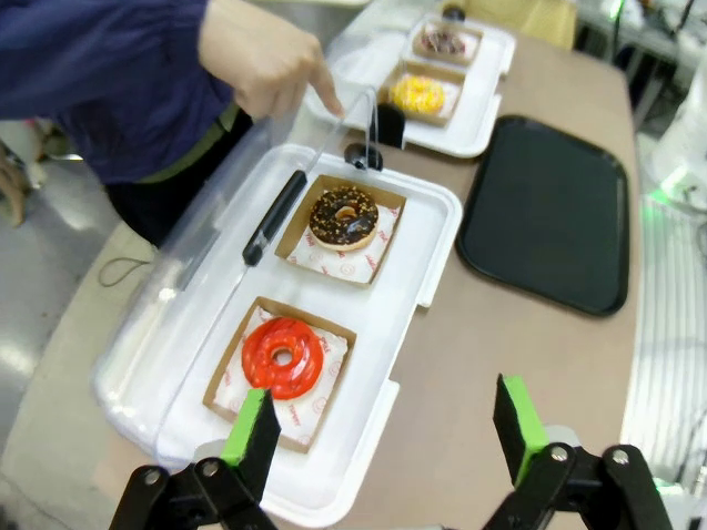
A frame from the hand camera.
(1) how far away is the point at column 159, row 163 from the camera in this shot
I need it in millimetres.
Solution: about 650 millimeters
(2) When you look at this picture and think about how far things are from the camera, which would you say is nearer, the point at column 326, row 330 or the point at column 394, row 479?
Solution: the point at column 394, row 479
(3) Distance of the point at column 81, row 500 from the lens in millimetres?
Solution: about 1115 millimeters
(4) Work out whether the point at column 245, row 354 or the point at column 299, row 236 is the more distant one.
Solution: the point at column 299, row 236
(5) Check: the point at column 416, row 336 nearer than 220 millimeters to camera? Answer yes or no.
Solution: no
